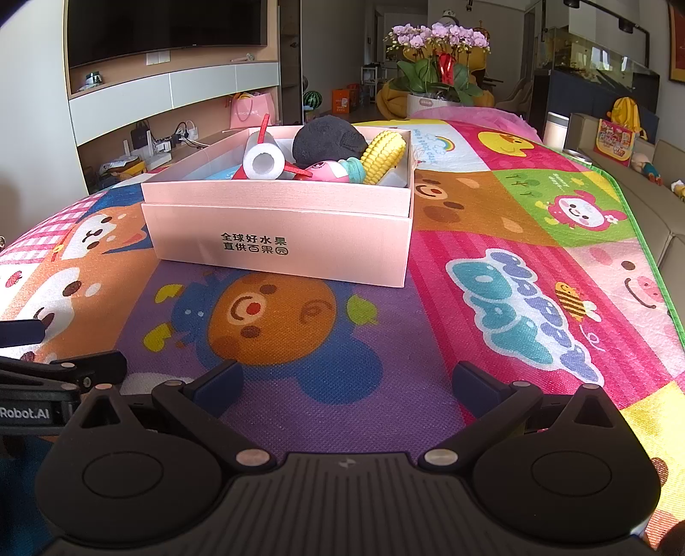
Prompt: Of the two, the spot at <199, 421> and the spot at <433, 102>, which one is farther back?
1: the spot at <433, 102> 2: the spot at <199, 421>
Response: 1

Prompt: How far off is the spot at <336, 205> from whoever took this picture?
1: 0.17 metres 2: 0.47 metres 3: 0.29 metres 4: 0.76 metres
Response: 1

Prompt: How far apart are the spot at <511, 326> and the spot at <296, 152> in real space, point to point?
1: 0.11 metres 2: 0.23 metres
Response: 2

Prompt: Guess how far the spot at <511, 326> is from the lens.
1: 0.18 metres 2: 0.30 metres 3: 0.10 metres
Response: 1

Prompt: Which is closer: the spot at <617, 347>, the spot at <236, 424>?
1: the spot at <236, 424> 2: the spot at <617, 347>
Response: 1

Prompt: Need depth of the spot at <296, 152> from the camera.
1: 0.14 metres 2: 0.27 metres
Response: 2

